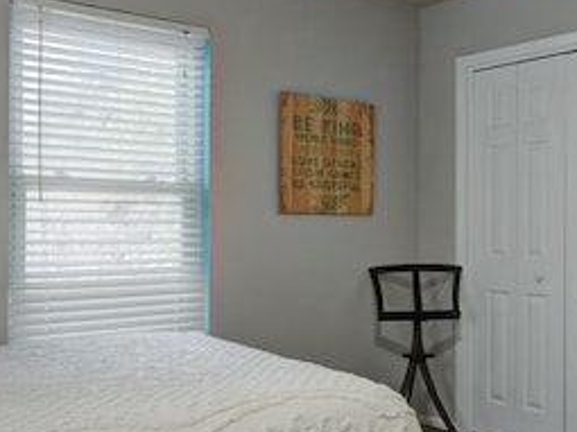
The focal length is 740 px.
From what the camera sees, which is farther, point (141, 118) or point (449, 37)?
point (449, 37)

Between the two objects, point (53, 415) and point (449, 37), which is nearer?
point (53, 415)

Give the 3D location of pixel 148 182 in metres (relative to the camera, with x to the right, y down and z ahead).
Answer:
(-0.61, -0.15, 3.41)

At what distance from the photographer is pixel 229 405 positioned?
1.99m

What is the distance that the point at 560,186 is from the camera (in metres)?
3.67

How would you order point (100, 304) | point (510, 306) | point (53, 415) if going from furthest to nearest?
point (510, 306)
point (100, 304)
point (53, 415)

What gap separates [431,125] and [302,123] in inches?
35.5

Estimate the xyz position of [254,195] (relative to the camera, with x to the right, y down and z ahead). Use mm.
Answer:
(-156, -98, 3728)

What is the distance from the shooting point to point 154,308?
3.42 m

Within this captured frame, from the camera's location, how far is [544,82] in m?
3.75

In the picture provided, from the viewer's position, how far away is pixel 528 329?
3829 millimetres

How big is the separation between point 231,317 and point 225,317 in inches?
1.4

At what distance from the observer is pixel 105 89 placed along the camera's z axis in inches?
131

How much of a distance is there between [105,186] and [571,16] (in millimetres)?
2383

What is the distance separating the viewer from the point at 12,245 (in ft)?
10.2

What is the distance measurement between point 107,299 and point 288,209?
3.34 feet

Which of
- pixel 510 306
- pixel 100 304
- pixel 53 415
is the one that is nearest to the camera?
pixel 53 415

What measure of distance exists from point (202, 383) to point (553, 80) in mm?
2494

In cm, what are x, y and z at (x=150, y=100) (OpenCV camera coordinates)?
(-61, -51, 344)

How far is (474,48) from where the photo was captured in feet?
13.5

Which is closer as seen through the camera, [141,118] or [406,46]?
[141,118]

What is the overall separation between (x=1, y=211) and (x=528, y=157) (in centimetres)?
252

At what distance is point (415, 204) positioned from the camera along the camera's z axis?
14.4 feet
